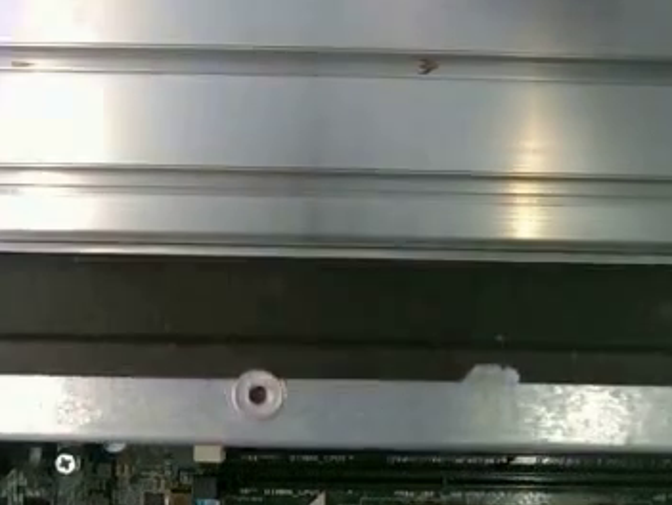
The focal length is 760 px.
What's the range from the camera to the spot at (x=295, y=153)? 255 mm
Can you tell how far the spot at (x=328, y=121) is from the camera? 258 mm
The spot at (x=246, y=98) is how far from the camera? 253 mm
